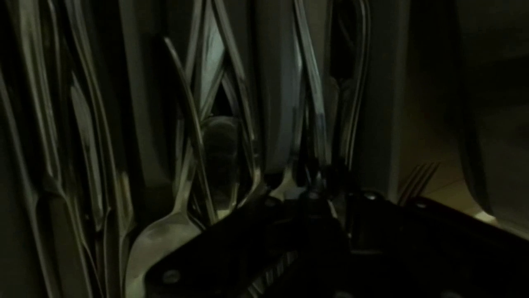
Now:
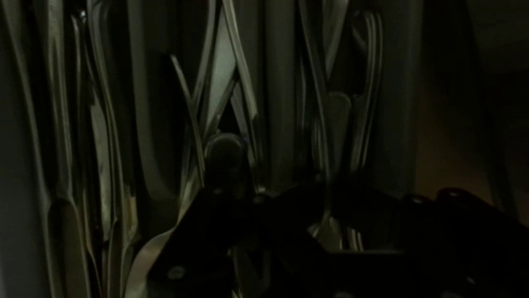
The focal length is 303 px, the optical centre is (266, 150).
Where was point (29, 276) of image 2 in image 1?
[21, 274]
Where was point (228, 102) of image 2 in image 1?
[220, 85]
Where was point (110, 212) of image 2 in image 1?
[102, 201]
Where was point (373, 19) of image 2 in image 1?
[363, 4]
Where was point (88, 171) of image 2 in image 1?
[76, 162]
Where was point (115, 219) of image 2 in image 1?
[109, 209]
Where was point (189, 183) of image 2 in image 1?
[185, 167]
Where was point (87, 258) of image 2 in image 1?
[84, 253]
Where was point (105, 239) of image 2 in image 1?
[97, 229]
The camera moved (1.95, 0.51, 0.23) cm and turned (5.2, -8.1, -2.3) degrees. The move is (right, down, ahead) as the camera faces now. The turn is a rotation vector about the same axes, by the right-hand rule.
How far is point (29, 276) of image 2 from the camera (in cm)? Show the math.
Same point in image 1: (21, 274)
Lens distortion: small
Without the rotation = (21, 274) rotated by (-5.2, 8.1, 2.3) degrees = (73, 285)
Shift in x = 73 - 29 = 44 px
Pixels from centre = 73 - 266 = -193 px
Depth = (focal length × move right - pixels from centre × move ahead) / shift = (303 × 1.95 - (-193) × 0.23) / 44 = (590.85 - (-44.39)) / 44 = 635.24 / 44 = 14.4 cm
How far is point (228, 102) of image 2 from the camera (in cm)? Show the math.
Same point in image 1: (220, 85)
Lens distortion: small
Without the rotation = (220, 85) rotated by (-5.2, 8.1, 2.3) degrees = (266, 113)
Shift in x = 266 - 228 = 38 px
Pixels from centre = 266 - 266 = 0 px
Depth = (focal length × move right - pixels from centre × move ahead) / shift = (303 × 1.95 - 0 × 0.23) / 38 = (590.85 - 0) / 38 = 590.85 / 38 = 15.5 cm
